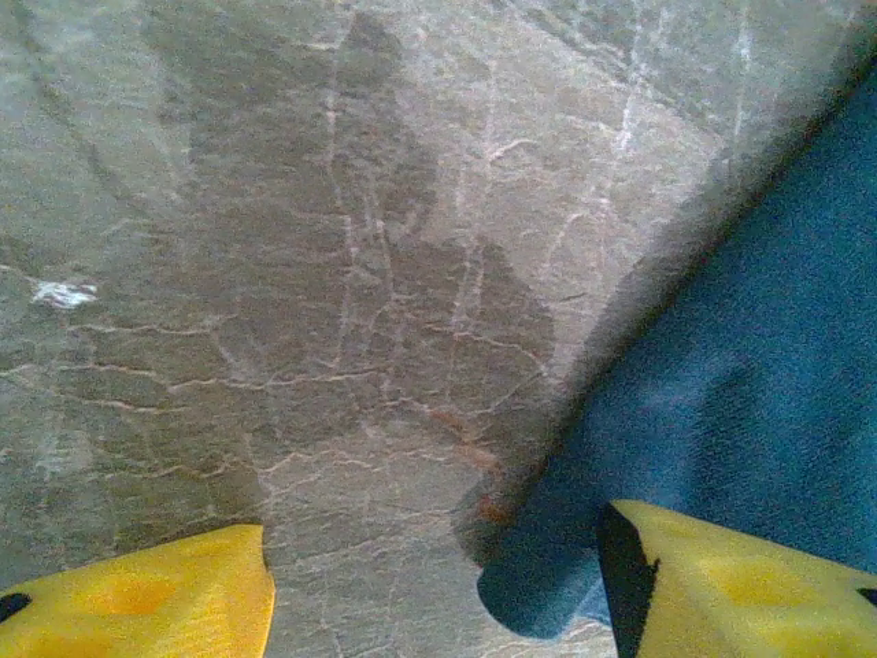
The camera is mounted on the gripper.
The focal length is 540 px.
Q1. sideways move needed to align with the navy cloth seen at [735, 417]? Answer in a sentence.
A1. To line the gripper up with the navy cloth, it needs to move 2.0 in to the right.

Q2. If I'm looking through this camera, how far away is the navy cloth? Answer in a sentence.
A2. The navy cloth lies at roughly 3.7 in from the camera.

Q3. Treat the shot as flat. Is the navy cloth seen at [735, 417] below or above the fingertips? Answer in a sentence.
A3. In the shot, the navy cloth seen at [735, 417] is above the fingertips.

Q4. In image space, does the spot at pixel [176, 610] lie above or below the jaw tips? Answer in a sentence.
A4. In the frame, the spot at pixel [176, 610] is below the jaw tips.

